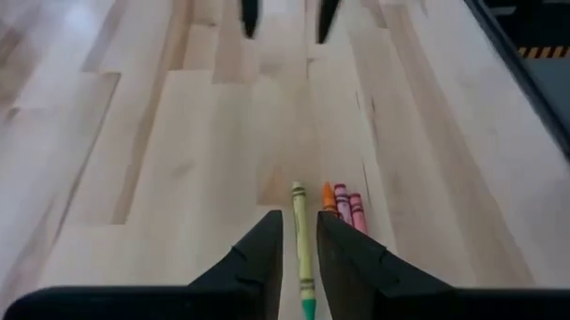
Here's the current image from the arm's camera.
Would driving the gripper straight ahead miss the yellow-green crayon at (299,192) by a margin greater than 0.02 meters?
a: No b: Yes
Answer:
b
The orange crayon at (328,190) must be brought in line with the gripper. Does it move left or right in the image?
a: right b: left
Answer:
b
